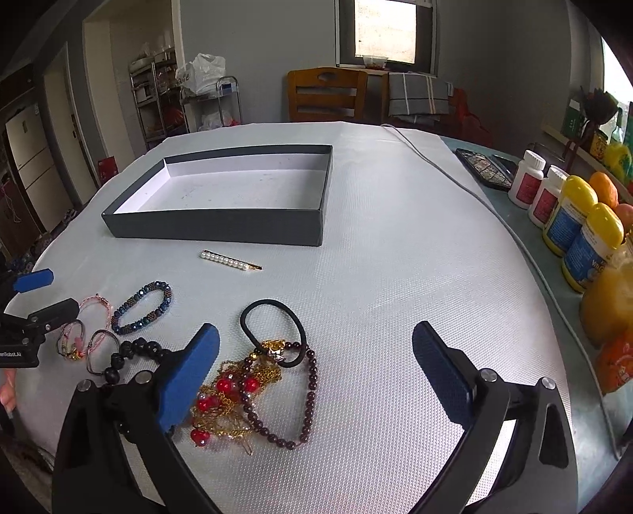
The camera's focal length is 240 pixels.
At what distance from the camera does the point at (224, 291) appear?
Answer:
Approximately 19.3 centimetres
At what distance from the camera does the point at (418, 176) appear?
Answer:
Approximately 33.2 centimetres
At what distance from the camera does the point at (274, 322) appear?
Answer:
Approximately 17.3 centimetres
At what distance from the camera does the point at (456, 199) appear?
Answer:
Approximately 29.0 centimetres
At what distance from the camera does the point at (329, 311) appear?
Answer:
Approximately 17.8 centimetres
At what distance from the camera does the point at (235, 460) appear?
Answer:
Approximately 10.2 centimetres
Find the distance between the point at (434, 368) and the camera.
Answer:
Approximately 8.2 centimetres
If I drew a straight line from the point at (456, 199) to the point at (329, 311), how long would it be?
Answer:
Approximately 25.1 centimetres
